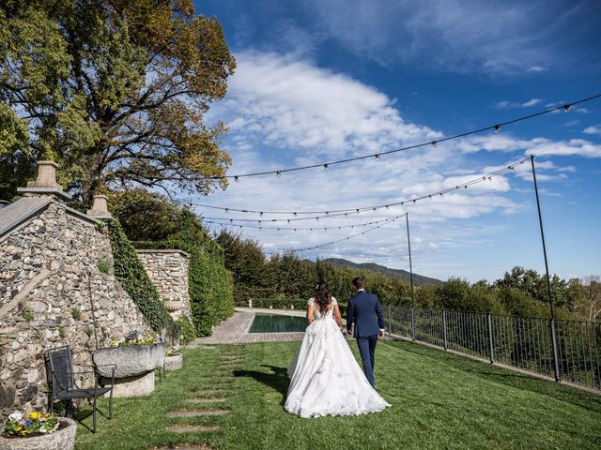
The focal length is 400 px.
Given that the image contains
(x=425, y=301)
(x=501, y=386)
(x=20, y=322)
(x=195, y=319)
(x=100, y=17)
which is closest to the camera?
(x=20, y=322)

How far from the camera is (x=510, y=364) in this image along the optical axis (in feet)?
32.9

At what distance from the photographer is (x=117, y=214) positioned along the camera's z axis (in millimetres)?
15719

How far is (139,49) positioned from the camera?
45.4 ft

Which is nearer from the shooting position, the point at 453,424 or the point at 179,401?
the point at 453,424

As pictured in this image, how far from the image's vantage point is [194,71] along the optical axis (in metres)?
15.9

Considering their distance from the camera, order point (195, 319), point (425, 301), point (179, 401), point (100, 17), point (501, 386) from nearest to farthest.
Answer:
point (179, 401) < point (501, 386) < point (100, 17) < point (195, 319) < point (425, 301)

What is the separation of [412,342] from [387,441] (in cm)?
1013

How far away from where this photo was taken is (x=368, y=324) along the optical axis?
20.0ft

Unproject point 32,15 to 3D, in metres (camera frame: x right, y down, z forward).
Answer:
(-7.04, -5.51, 10.59)

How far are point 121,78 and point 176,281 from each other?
23.1ft

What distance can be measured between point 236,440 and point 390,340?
415 inches

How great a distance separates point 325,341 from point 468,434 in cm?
208

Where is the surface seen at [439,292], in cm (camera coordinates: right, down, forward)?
(661, 318, 1914)

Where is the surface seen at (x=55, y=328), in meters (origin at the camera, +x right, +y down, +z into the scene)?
(-3.37, 1.43, 5.56)

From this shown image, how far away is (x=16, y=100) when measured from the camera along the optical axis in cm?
1161

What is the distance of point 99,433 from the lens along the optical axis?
4.56 metres

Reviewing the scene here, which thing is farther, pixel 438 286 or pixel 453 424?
pixel 438 286

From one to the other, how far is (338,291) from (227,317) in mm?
13776

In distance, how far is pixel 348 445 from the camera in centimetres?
395

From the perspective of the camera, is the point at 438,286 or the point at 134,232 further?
the point at 438,286

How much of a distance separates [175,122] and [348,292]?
2366 centimetres

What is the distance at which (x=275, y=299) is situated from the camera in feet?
115
